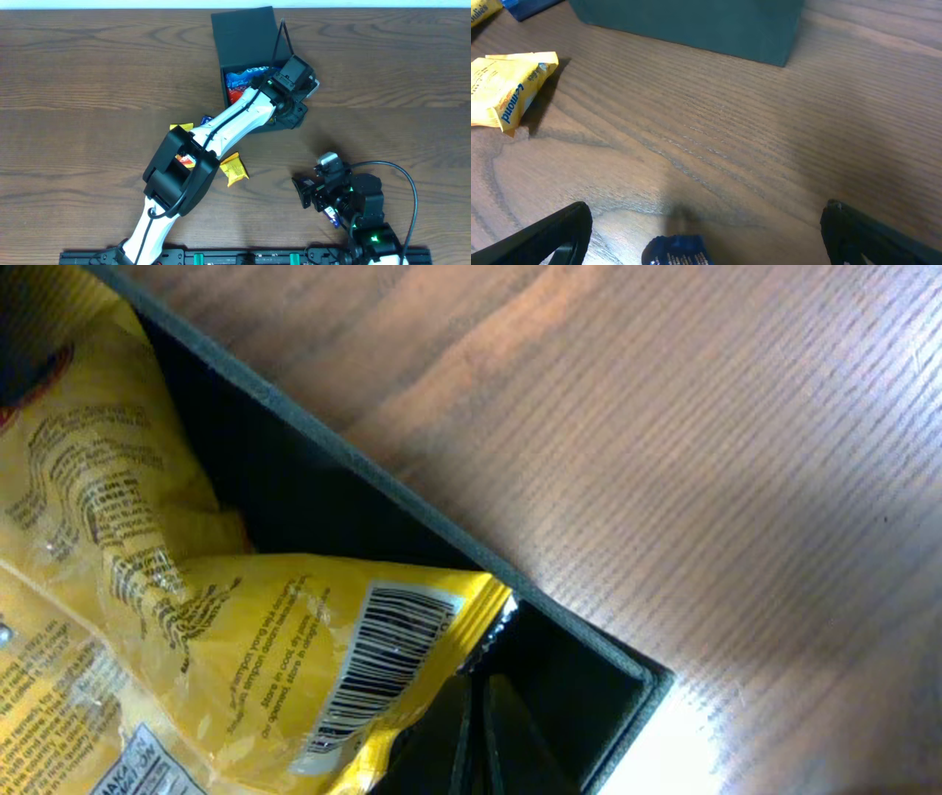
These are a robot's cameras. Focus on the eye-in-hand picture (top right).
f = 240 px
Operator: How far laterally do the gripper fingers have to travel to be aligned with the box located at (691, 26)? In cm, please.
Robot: 1.1 centimeters left
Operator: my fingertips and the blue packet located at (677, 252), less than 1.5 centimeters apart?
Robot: no
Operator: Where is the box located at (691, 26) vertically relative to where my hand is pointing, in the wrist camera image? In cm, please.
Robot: 6.8 centimeters up
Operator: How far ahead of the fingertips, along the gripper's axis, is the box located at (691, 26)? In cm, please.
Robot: 13.0 centimeters
